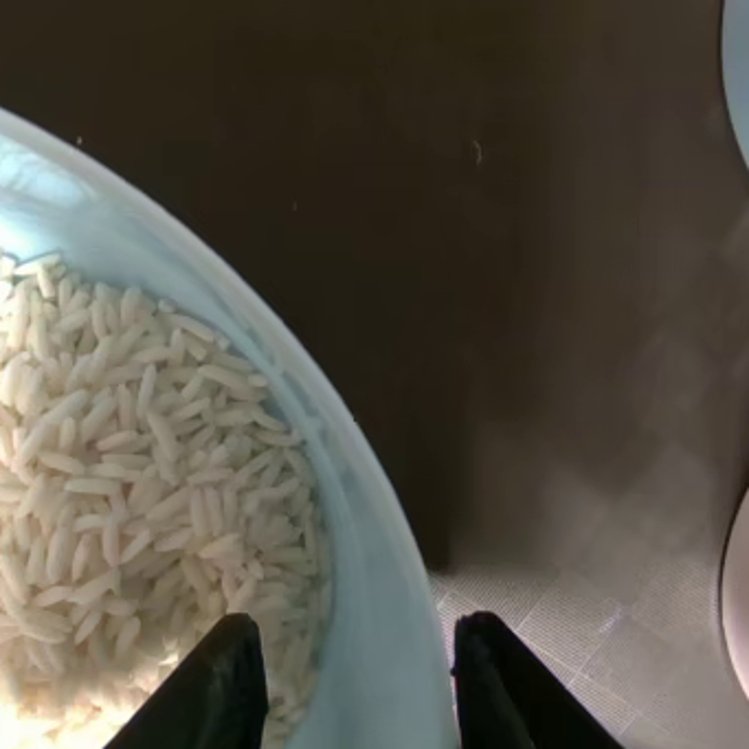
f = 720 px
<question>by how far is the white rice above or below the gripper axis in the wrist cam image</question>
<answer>up 0.7 inches</answer>
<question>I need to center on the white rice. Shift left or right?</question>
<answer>left</answer>
